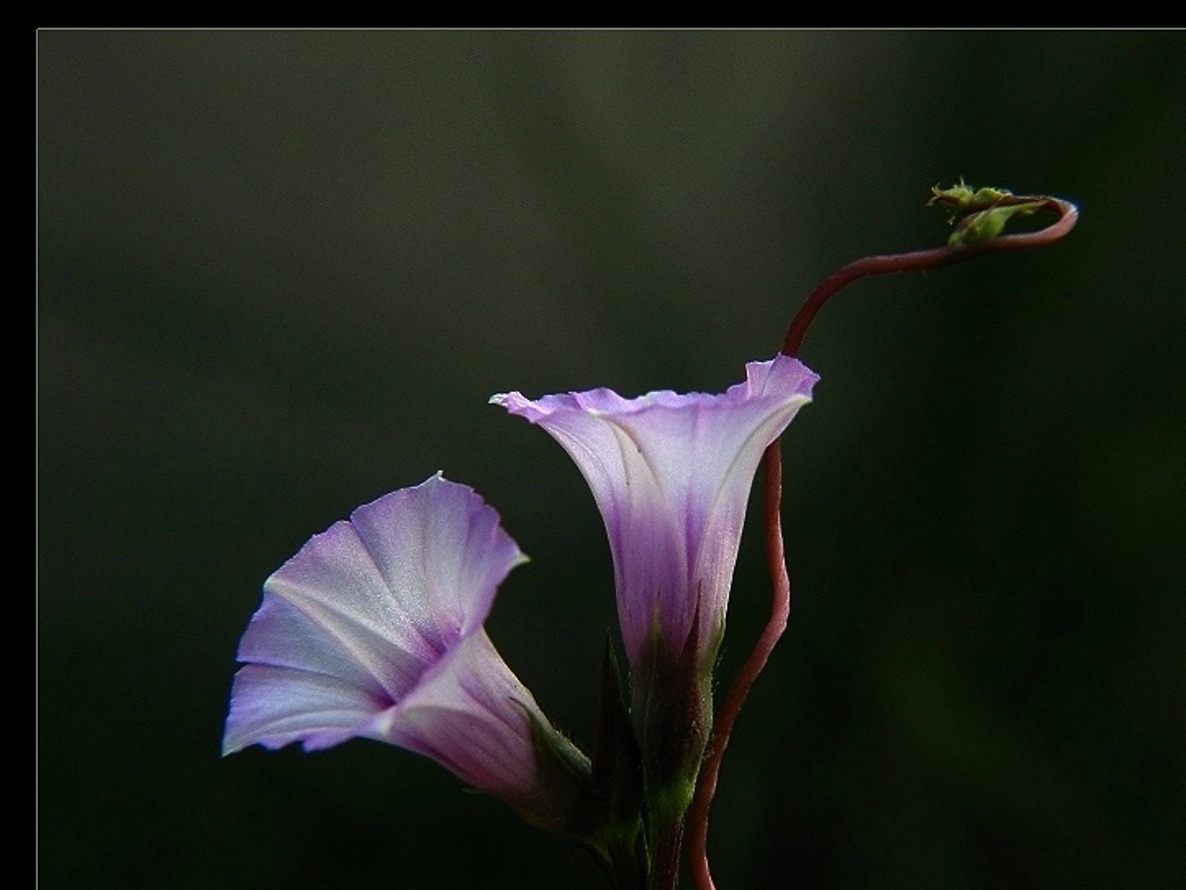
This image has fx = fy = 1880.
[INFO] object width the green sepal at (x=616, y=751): 0.3cm
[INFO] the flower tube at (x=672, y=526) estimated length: 2.2cm
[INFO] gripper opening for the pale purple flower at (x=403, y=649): 1.7cm
